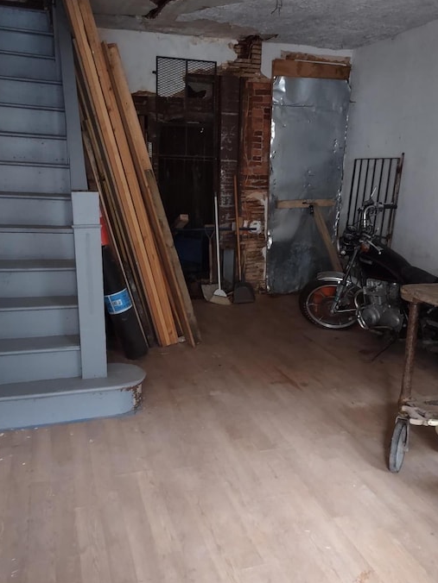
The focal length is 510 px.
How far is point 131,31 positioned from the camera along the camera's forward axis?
15.3ft

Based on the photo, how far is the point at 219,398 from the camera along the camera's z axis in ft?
10.2

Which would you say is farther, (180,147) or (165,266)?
(180,147)

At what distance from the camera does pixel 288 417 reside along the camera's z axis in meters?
2.89

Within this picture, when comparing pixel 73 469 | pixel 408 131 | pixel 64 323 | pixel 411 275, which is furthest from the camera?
pixel 408 131

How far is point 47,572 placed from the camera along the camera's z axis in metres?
1.76

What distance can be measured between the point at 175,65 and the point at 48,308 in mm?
2999

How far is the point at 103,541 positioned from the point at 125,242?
233cm

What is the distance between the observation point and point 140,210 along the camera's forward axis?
3.76 meters

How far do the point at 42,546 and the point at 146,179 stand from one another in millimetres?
2638

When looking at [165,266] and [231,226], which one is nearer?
[165,266]

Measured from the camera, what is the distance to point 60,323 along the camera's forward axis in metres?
3.03

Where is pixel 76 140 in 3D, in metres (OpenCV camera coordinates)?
(-0.88, -0.94, 3.21)

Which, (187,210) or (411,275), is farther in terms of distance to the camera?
(187,210)

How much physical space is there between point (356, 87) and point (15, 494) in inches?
192

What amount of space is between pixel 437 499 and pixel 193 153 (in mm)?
3903

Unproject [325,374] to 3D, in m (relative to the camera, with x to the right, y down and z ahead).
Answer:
(0.74, 0.58, 3.48)

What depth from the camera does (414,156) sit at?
4.39 m

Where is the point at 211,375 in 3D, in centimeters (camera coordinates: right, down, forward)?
(-5, 57, 344)

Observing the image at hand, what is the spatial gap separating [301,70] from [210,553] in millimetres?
4713

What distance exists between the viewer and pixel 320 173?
18.0 ft

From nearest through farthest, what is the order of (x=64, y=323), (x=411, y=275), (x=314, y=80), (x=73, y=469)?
(x=73, y=469) → (x=64, y=323) → (x=411, y=275) → (x=314, y=80)

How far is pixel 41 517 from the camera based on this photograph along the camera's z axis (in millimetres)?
2044
